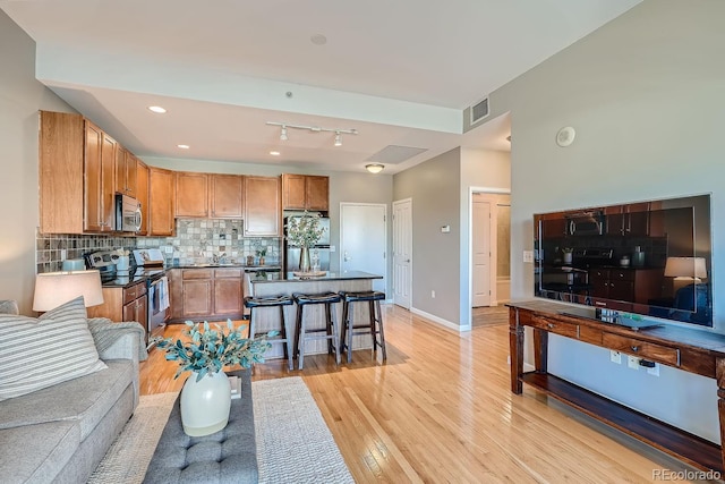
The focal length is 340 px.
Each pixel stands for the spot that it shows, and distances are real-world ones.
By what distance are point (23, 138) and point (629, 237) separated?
447 cm

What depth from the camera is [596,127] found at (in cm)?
268

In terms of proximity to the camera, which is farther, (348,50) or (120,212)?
(120,212)

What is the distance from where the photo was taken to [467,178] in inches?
193

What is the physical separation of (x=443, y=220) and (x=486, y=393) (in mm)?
2864

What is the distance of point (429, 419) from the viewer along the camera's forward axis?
2508 mm

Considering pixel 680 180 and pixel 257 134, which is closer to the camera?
pixel 680 180

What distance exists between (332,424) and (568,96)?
10.6ft

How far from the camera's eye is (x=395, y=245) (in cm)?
688

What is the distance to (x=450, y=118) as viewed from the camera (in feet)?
13.7

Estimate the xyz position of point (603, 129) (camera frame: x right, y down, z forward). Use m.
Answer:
(1.84, -0.86, 2.64)

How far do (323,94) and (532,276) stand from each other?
9.22 ft

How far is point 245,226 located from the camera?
232 inches

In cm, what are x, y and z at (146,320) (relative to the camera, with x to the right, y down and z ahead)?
(-249, 90, 397)

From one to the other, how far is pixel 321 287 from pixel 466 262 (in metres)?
2.17

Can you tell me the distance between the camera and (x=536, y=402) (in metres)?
2.78

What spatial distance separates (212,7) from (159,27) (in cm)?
55

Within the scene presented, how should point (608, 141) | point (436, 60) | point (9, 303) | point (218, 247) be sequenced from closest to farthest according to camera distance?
point (9, 303)
point (608, 141)
point (436, 60)
point (218, 247)

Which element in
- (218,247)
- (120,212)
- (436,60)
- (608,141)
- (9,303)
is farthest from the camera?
(218,247)

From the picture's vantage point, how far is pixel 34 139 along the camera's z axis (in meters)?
2.81

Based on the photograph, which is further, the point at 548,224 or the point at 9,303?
the point at 548,224

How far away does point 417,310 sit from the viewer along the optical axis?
238 inches

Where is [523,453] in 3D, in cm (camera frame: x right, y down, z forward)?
(99, 130, 211)
